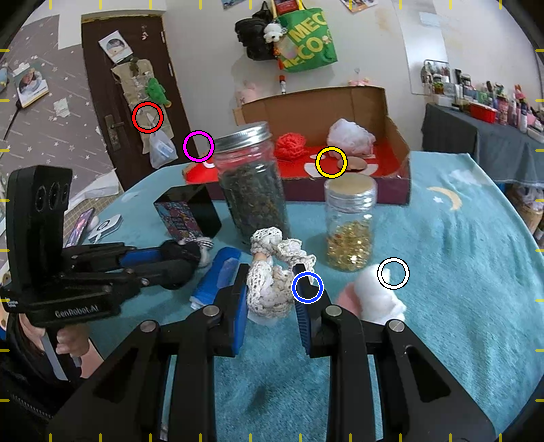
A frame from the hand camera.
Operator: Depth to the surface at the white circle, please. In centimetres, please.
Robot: About 15.8 centimeters.
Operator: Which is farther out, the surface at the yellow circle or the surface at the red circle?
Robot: The surface at the red circle.
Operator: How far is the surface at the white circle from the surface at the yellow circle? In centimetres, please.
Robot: About 27.2 centimeters.
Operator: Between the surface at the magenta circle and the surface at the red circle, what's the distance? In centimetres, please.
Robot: About 60.9 centimeters.
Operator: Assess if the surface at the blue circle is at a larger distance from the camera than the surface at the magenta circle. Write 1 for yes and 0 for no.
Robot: 0
